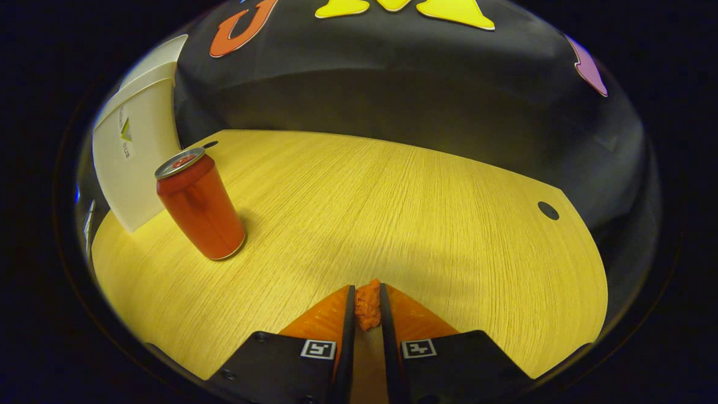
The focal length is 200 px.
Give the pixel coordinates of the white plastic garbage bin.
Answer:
(129, 160)

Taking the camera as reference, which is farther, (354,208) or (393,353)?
(354,208)

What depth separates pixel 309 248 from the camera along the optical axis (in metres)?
0.182

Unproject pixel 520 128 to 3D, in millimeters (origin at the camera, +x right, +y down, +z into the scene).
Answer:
(343, -185, 278)

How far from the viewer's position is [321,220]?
0.216 metres

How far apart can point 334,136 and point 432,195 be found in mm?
315

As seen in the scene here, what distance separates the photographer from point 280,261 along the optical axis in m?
0.168

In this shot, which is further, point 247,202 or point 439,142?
point 439,142

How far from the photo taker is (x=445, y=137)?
382 mm

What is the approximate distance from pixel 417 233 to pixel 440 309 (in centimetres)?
9.8

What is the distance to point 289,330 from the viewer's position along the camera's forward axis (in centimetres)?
7.5

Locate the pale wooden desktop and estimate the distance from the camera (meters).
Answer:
[403, 215], 0.228 meters

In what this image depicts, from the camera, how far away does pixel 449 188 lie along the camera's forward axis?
0.284 metres

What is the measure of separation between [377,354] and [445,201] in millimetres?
230

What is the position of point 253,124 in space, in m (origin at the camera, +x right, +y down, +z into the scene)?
(-0.346, -0.288, 0.515)

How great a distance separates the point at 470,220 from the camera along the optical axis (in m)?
0.221

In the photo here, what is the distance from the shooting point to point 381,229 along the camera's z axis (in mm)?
208

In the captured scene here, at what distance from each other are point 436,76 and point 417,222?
314 mm

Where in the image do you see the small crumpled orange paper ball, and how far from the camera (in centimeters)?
(367, 304), 12.1 centimeters

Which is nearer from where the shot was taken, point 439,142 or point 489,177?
point 489,177
